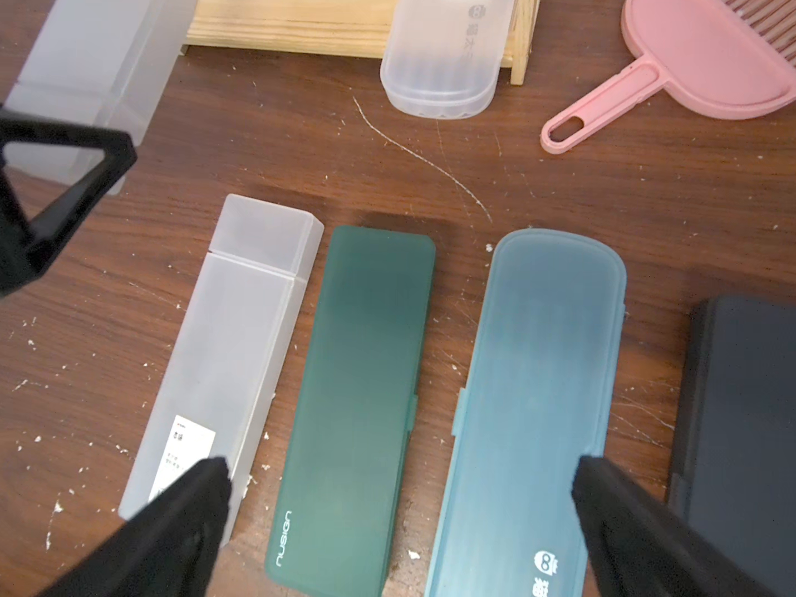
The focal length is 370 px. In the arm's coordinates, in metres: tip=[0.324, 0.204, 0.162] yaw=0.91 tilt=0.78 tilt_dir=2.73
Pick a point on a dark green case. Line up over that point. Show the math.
Dark green case: pixel (330, 538)
Going straight down, the gripper lands at: (440, 424)
Gap right in the picture ≈ -0.061 m
Gap up in the picture ≈ -0.056 m
Picture right, in the arm's axes = (cos(yaw), sin(yaw)) = (cos(0.91), sin(0.91)) = (0.614, 0.790)
Picture up, in the arm's axes = (-sin(yaw), cos(yaw)) = (-0.790, 0.614)
Move = gap right × picture right + gap up × picture up = -0.061 × (0.614, 0.790) + (-0.056) × (-0.790, 0.614) = (0.007, -0.083) m
New position = tip + move = (0.324, 0.204) + (0.007, -0.083) = (0.331, 0.121) m
Distance to move = √(0.007² + (-0.083)²) = 0.083 m
Lined up before the move (within 0.02 m)? 0.083 ≥ 0.02, so no
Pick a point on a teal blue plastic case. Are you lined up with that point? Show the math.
Teal blue plastic case: pixel (534, 399)
Going straight down, the gripper lands at: (440, 424)
Gap right in the picture ≈ 0.054 m
Gap up in the picture ≈ 0.015 m
Picture right, in the arm's axes = (cos(yaw), sin(yaw)) = (cos(0.91), sin(0.91)) = (0.614, 0.790)
Picture up, in the arm's axes = (-sin(yaw), cos(yaw)) = (-0.790, 0.614)
Move = gap right × picture right + gap up × picture up = 0.054 × (0.614, 0.790) + 0.015 × (-0.790, 0.614) = (0.021, 0.052) m
New position = tip + move = (0.324, 0.204) + (0.021, 0.052) = (0.345, 0.256) m
Distance to move = √(0.021² + 0.052²) = 0.056 m
Lined up (within 0.02 m)? 0.056 ≥ 0.02, so no
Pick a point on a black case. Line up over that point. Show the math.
Black case: pixel (783, 383)
Going straight down, the gripper lands at: (440, 424)
Gap right in the picture ≈ 0.169 m
Gap up in the picture ≈ 0.024 m
Picture right, in the arm's axes = (cos(yaw), sin(yaw)) = (cos(0.91), sin(0.91)) = (0.614, 0.790)
Picture up, in the arm's axes = (-sin(yaw), cos(yaw)) = (-0.790, 0.614)
Move = gap right × picture right + gap up × picture up = 0.169 × (0.614, 0.790) + 0.024 × (-0.790, 0.614) = (0.085, 0.148) m
New position = tip + move = (0.324, 0.204) + (0.085, 0.148) = (0.409, 0.352) m
Distance to move = √(0.085² + 0.148²) = 0.171 m
Lined up before the move (within 0.02 m)? 0.171 ≥ 0.02, so no
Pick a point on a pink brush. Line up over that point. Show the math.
Pink brush: pixel (750, 16)
Going straight down, the gripper lands at: (440, 424)
Gap right in the picture ≈ 0.207 m
Gap up in the picture ≈ 0.236 m
Picture right, in the arm's axes = (cos(yaw), sin(yaw)) = (cos(0.91), sin(0.91)) = (0.614, 0.790)
Picture up, in the arm's axes = (-sin(yaw), cos(yaw)) = (-0.790, 0.614)
Move = gap right × picture right + gap up × picture up = 0.207 × (0.614, 0.790) + 0.236 × (-0.790, 0.614) = (-0.059, 0.308) m
New position = tip + move = (0.324, 0.204) + (-0.059, 0.308) = (0.265, 0.512) m
Distance to move = √((-0.059)² + 0.308²) = 0.314 m
Lined up before the move (within 0.02 m)? 0.314 ≥ 0.02, so no
